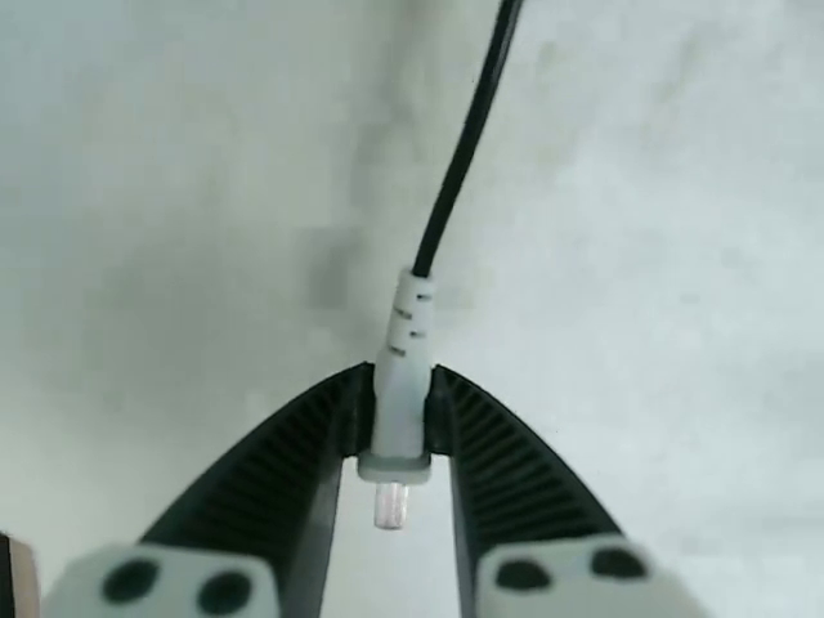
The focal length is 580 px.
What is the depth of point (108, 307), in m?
0.140
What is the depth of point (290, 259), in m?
0.134
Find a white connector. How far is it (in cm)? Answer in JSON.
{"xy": [395, 462], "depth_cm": 12.3}
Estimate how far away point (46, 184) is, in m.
0.129
